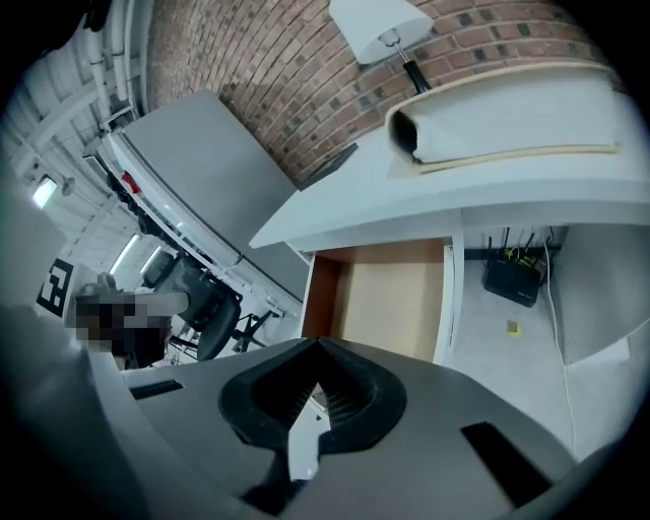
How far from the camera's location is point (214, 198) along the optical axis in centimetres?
54.0

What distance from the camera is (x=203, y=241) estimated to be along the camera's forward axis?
57.8 cm

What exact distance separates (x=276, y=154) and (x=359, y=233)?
85.9 cm

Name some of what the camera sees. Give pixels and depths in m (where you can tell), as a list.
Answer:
- drawer (391,296): 0.312 m
- router (513,279)

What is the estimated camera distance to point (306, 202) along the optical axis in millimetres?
231

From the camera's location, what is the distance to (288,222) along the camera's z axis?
8.47 inches

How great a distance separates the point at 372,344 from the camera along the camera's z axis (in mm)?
311

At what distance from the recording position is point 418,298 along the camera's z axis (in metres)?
0.269

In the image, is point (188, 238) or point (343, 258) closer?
point (343, 258)

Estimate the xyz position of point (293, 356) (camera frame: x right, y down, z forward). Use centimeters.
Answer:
(-1.8, 5.7, 8.1)

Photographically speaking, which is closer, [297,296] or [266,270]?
[266,270]

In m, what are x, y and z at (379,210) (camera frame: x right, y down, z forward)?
(0.037, -0.034, 0.096)

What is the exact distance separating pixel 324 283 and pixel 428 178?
344 millimetres

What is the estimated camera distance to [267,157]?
705 millimetres

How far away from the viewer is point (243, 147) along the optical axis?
0.611 meters

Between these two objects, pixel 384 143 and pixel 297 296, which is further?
pixel 297 296

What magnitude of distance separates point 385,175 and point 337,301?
1.156ft

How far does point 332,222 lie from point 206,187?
0.681 metres
